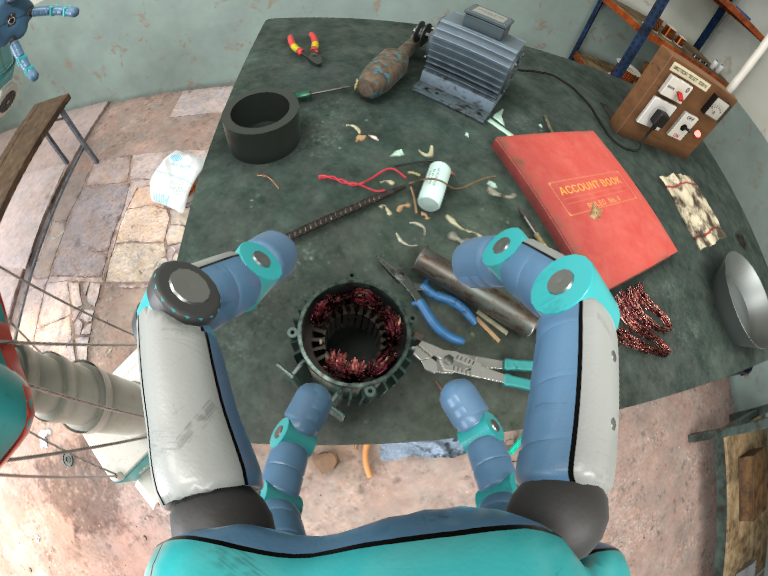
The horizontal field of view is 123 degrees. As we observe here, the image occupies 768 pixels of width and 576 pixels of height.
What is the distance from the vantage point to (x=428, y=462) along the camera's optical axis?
111.3 cm

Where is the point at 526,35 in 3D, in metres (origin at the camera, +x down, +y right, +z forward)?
(-1.427, 0.805, 1.552)

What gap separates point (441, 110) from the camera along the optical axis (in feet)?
1.90

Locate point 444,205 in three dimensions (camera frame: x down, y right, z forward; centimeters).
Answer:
(-11.5, 8.4, 48.4)

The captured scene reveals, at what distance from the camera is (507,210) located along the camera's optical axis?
1.633 feet

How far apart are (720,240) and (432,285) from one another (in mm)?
780

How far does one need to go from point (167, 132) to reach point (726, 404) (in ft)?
11.72

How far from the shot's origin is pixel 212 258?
75 millimetres

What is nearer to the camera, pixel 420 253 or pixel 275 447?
pixel 275 447

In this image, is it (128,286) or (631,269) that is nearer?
(631,269)

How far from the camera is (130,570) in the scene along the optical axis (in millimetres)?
768

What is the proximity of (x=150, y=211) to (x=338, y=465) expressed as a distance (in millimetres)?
1344

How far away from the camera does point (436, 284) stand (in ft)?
1.42

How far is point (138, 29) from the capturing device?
1.27m

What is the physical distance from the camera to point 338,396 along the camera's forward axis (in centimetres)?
28.7

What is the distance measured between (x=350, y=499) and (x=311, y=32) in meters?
1.32

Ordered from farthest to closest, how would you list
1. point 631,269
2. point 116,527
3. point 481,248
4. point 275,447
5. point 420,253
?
point 116,527
point 631,269
point 420,253
point 275,447
point 481,248

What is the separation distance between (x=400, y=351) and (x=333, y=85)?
1.669 feet

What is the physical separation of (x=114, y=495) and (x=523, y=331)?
56.40 inches

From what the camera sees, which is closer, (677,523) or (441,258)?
(441,258)

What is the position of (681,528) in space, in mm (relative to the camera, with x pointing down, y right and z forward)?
(1187, 1468, 1028)

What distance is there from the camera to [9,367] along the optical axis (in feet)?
0.89

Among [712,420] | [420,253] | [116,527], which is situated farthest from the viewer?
[712,420]
